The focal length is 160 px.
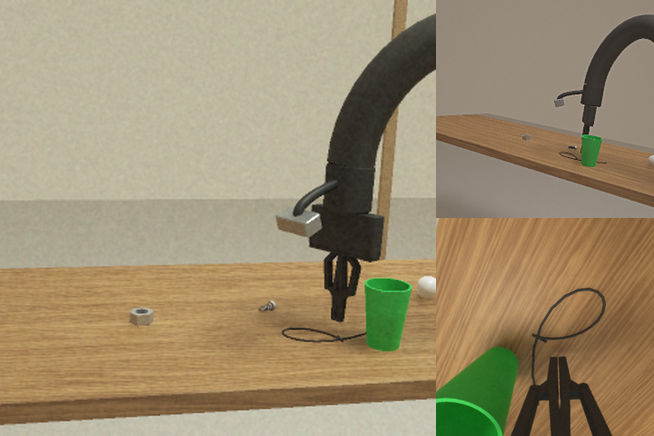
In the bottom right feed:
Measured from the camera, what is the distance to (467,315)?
18.5 cm

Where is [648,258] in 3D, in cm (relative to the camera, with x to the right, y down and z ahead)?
(10.4, -6.8, 14.9)

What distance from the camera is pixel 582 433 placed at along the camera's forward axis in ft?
0.777

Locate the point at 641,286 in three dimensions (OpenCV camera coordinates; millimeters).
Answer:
(102, -43, 158)

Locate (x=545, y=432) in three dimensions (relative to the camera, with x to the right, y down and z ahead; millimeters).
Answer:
(2, 162, 241)

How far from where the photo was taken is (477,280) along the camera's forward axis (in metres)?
0.171

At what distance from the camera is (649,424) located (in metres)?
0.222

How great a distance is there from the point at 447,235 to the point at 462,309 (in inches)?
2.87

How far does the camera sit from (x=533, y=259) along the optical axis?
0.159 m

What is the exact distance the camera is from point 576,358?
0.634 feet

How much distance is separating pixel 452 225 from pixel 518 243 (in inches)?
2.48

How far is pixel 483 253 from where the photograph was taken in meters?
0.161

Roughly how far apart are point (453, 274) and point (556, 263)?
0.107 m

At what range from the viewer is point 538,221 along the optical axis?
0.483ft

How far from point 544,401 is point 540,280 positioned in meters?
0.164

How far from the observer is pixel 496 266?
0.164 meters
